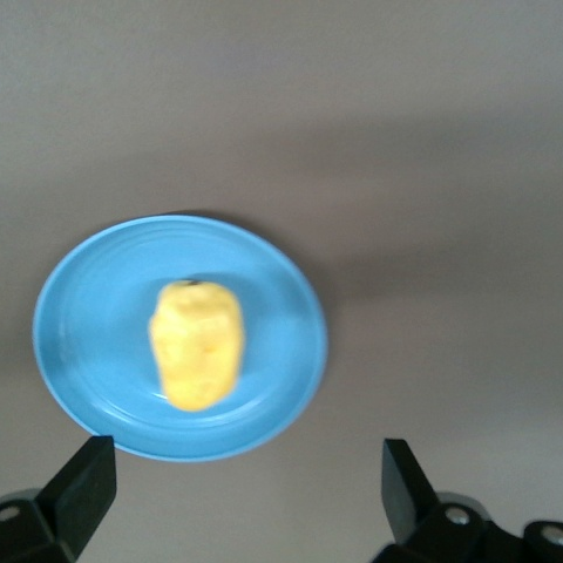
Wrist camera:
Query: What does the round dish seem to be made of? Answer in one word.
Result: Plastic
Query: Before approaching the potato @ (x=197, y=344), how far must I move horizontally and vertically to be lined up? Tell me briefly.
Result: Go 4.1 centimeters left and 0.8 centimeters up.
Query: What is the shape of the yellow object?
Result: Lumpy and roughly oval
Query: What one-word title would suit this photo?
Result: Gripper
Query: How far should I advance the hand so its fingertips are level with the potato @ (x=197, y=344)? Tell me briefly.
Result: The potato @ (x=197, y=344) is 12.1 centimeters ahead.
Query: Horizontal alignment with the blue plate @ (x=81, y=294) requires moving which way, left or right? Tell me briefly.
Result: The answer is left.
Query: Would the hand remain short of the blue plate @ (x=81, y=294) following a 20 centimeters forward move along its axis? True or false?
Result: False.
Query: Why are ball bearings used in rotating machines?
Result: They reduce friction between moving parts so that shafts can turn smoothly.
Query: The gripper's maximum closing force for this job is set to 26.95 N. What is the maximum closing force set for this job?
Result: The maximum closing force is set to 26.95 N.
